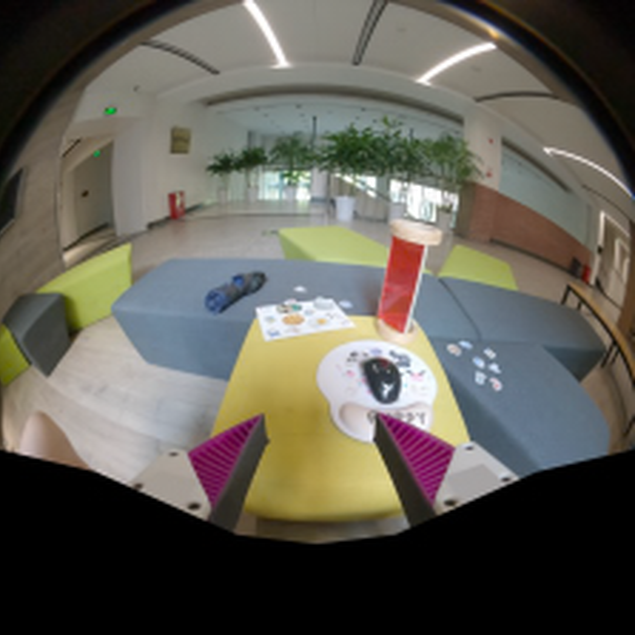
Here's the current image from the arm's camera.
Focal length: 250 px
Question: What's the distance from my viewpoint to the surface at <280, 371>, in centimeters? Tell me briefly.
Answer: The surface at <280, 371> appears at a camera distance of 45.2 cm.

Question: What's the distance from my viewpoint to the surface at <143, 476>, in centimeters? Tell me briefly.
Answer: The surface at <143, 476> appears at a camera distance of 6.7 cm.

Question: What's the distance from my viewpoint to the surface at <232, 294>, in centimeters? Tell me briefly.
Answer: The surface at <232, 294> appears at a camera distance of 71.2 cm.

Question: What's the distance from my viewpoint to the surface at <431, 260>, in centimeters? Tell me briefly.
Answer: The surface at <431, 260> appears at a camera distance of 270.3 cm.

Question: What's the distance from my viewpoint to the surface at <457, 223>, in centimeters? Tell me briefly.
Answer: The surface at <457, 223> appears at a camera distance of 444.0 cm.

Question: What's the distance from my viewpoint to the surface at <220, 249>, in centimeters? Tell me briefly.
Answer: The surface at <220, 249> appears at a camera distance of 260.4 cm.

